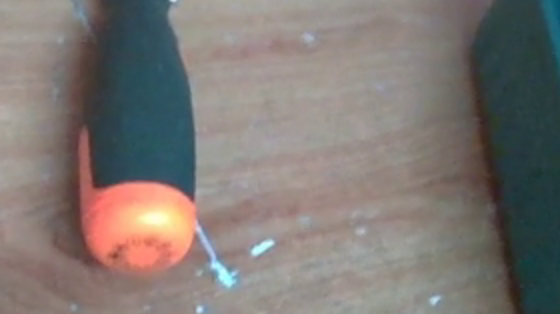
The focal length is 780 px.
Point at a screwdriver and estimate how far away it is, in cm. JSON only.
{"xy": [139, 121], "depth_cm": 24.0}
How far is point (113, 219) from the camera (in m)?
0.224
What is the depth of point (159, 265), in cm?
23.6
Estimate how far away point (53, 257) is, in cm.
24.6
